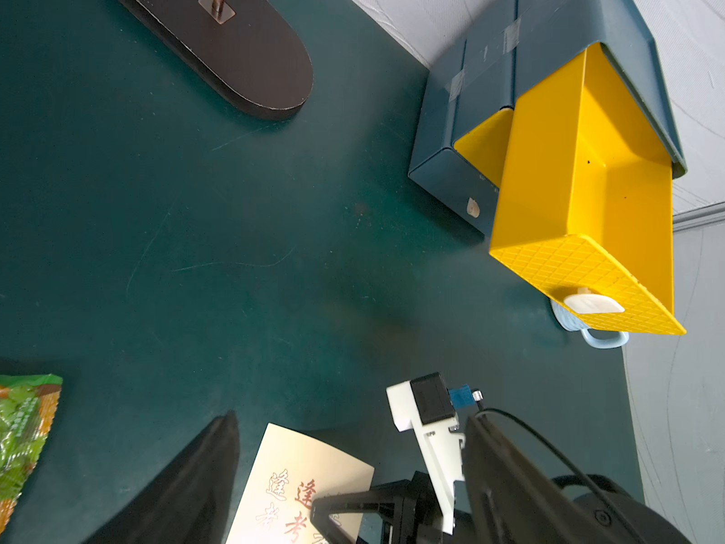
(1) What's the depth of the surface at 520,174 in this frame?
[A] 5.9 cm [B] 12.1 cm [C] 51.3 cm [D] 25.0 cm
Solution: [D]
(2) What's the depth of the surface at 315,51 in this frame?
[A] 36.6 cm [B] 68.2 cm
Solution: [A]
(3) What's the depth of the surface at 352,148 in this frame?
[A] 65.1 cm [B] 36.8 cm
Solution: [B]
(4) What's the depth of the surface at 595,260 in this frame?
[A] 11.6 cm [B] 6.4 cm [C] 20.8 cm [D] 37.6 cm
Solution: [C]
(5) What's the depth of the surface at 124,339 in this frame?
[A] 21.0 cm [B] 8.8 cm [C] 32.4 cm [D] 13.6 cm
Solution: [A]
(6) What's the depth of the surface at 661,379 in this frame?
[A] 66.2 cm [B] 131.6 cm [C] 33.3 cm
Solution: [A]
